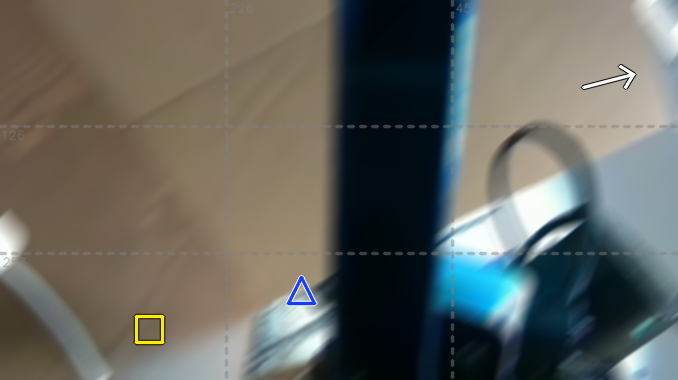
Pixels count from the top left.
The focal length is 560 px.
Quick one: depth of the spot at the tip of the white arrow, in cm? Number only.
85.6

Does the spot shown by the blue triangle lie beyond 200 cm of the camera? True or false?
false

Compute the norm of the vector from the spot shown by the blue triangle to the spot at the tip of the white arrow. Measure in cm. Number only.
68.5

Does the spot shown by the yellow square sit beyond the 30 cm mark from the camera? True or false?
true

